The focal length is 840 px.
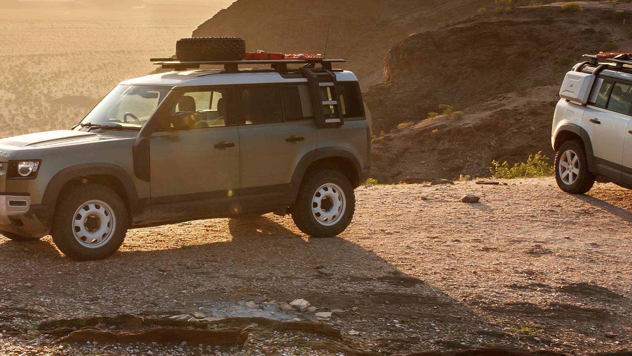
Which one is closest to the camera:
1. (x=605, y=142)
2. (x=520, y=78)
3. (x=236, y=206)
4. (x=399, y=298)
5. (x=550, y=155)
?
(x=399, y=298)

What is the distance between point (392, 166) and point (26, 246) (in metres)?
22.5

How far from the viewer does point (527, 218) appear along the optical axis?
13117 millimetres

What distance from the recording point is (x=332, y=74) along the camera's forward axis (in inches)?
452

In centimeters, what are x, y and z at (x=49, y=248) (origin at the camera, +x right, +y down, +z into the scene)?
(-331, 87, 1048)

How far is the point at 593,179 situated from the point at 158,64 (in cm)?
785

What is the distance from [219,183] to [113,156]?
4.65 ft

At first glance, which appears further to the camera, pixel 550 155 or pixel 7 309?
pixel 550 155

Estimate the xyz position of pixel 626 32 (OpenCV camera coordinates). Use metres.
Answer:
(14.42, -6.78, 38.81)

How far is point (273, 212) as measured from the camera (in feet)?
39.3

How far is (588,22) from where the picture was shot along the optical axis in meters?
40.8

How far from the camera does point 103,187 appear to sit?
9836mm

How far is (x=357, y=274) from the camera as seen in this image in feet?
31.9

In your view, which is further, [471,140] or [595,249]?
[471,140]

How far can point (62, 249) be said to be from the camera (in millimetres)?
9675

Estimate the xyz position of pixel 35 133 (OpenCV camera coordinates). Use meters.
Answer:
(-3.34, -0.53, 10.01)

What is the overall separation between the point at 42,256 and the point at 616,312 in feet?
21.3

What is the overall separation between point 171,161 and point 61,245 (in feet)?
5.22

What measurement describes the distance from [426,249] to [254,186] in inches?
95.3

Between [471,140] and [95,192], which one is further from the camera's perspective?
[471,140]

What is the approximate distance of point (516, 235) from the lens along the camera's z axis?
471 inches

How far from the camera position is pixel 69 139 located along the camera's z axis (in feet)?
32.5

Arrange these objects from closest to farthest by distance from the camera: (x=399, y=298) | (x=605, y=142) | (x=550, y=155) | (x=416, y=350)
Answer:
(x=416, y=350)
(x=399, y=298)
(x=605, y=142)
(x=550, y=155)
